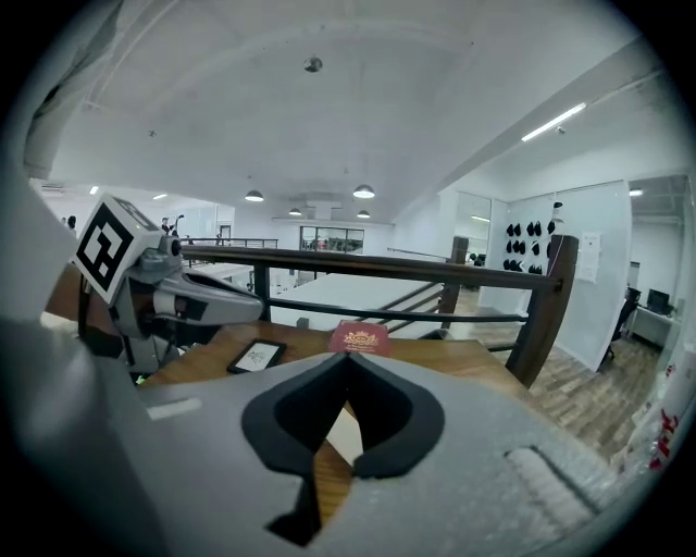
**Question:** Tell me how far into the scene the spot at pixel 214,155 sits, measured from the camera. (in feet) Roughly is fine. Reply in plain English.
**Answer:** Somewhere near 9 feet.

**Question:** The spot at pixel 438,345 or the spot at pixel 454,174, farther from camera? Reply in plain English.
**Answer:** The spot at pixel 454,174 is further.

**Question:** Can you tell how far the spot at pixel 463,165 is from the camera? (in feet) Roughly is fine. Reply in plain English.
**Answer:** 5 feet.

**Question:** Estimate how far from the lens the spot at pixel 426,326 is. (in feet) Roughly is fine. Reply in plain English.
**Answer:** Maybe 7 feet.

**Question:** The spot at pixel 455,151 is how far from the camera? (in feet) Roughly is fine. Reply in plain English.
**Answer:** 5 feet or so.

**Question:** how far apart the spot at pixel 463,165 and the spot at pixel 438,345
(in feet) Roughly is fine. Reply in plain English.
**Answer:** Roughly 7 feet.

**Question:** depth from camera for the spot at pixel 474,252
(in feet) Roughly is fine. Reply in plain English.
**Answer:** The depth is 11 feet.

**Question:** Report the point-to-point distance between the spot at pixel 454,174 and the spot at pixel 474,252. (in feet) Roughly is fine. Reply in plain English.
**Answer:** Straight line: 7 feet.

